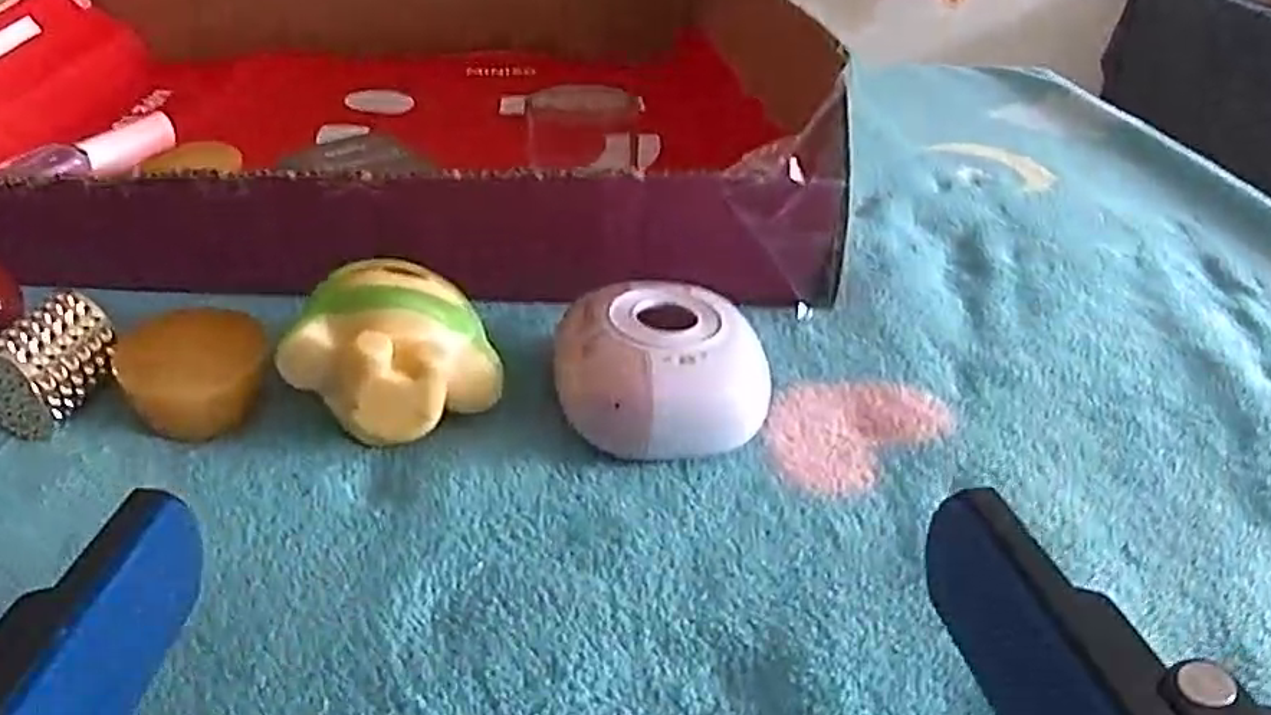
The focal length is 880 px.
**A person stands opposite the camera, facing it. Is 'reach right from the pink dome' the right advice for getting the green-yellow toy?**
yes

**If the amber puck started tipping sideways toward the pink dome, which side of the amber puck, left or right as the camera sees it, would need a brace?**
right

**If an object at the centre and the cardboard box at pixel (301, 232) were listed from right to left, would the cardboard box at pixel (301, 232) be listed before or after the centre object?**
after

